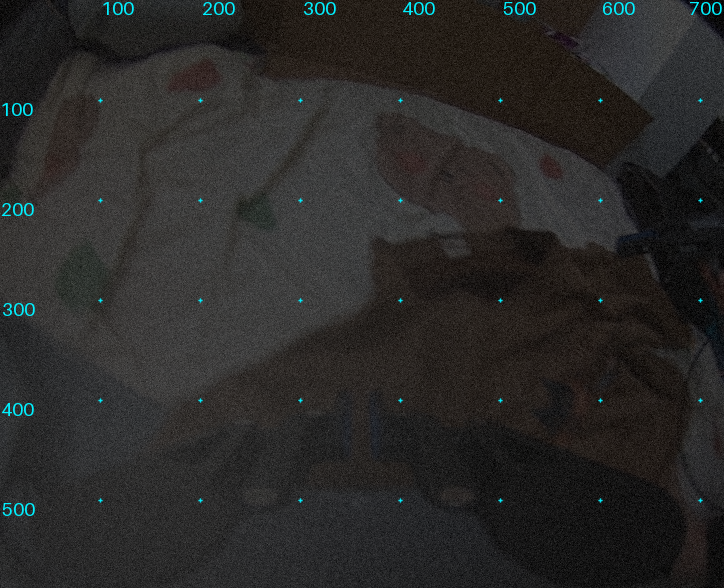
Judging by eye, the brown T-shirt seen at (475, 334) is 24.5 cm from the camera.
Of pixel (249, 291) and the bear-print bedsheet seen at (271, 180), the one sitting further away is the bear-print bedsheet seen at (271, 180).
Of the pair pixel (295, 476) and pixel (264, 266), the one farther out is pixel (264, 266).
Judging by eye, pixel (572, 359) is 21.5 cm from the camera.
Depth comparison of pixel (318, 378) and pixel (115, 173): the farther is pixel (115, 173).
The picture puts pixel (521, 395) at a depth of 21.0 cm.
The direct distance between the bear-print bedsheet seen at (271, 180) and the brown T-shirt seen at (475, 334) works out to 23.8 cm.
